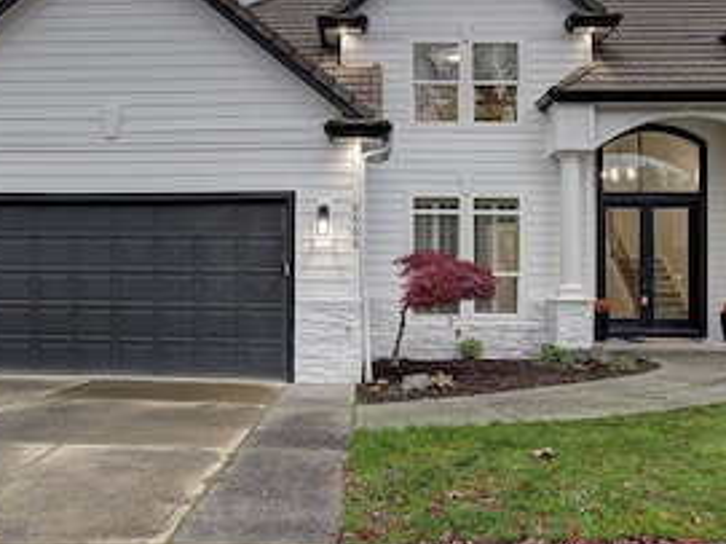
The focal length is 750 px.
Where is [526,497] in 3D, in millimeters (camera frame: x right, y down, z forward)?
(1073, 1488, 4964)

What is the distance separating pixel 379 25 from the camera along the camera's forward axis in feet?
41.7

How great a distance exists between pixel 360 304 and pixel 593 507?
5485 millimetres

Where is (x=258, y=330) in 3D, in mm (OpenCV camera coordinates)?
(-1426, 797, 10075)

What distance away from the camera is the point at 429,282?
1013cm

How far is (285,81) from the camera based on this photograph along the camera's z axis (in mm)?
10010

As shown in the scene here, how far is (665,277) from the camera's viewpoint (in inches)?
555

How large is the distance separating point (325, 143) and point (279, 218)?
1177mm

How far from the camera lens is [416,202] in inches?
498

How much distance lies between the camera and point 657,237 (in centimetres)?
1407

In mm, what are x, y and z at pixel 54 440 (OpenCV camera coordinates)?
(-2687, 1467, 6431)

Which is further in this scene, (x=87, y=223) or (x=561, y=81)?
(x=561, y=81)

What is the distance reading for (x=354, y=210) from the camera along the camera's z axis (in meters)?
9.96

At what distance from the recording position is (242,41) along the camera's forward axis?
32.8 ft

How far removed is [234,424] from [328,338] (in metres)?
2.80

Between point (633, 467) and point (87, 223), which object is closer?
point (633, 467)

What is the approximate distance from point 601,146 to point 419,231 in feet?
11.2

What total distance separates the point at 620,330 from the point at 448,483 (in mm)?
9570

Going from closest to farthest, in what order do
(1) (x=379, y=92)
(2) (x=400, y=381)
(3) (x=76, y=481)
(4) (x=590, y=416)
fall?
(3) (x=76, y=481) → (4) (x=590, y=416) → (2) (x=400, y=381) → (1) (x=379, y=92)

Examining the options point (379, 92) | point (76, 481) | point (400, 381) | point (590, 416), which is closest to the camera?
point (76, 481)

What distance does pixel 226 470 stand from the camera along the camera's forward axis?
5.63 metres

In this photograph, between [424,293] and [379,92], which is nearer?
[424,293]

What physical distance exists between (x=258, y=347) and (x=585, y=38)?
7556 mm
